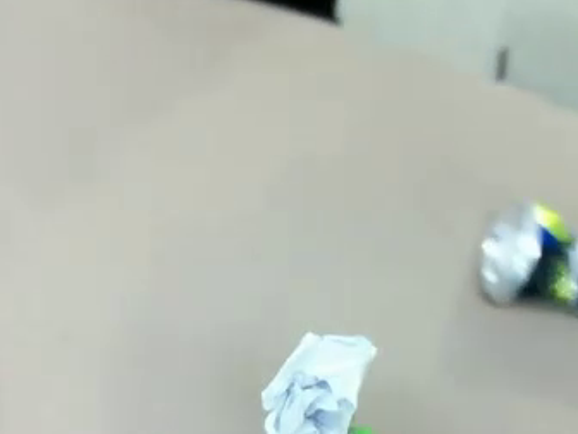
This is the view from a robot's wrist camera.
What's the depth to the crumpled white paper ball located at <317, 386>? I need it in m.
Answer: 0.136
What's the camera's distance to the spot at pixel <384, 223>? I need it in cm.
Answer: 31.2
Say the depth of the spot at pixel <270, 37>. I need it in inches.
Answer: 13.5
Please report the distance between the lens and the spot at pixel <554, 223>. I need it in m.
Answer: 0.266
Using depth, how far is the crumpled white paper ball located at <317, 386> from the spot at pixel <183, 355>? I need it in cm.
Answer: 16.6
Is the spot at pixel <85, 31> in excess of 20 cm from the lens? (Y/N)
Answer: Y
